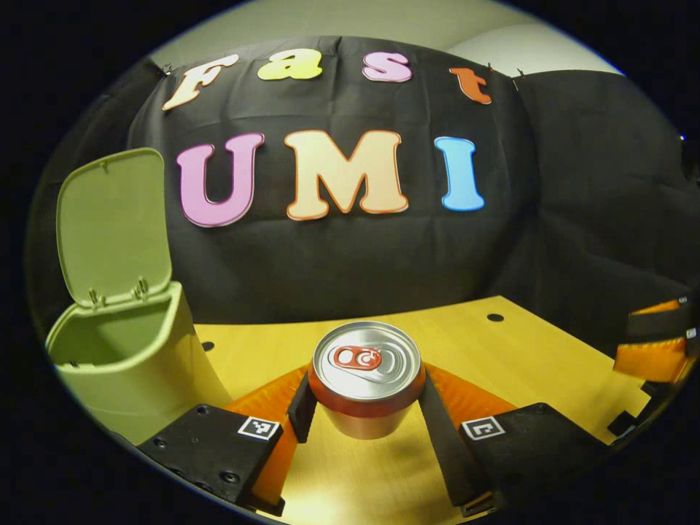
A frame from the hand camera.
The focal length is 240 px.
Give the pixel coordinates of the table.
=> (546, 364)
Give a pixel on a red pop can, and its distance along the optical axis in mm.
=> (365, 373), 101 mm
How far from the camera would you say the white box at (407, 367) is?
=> I can't spot any white box.
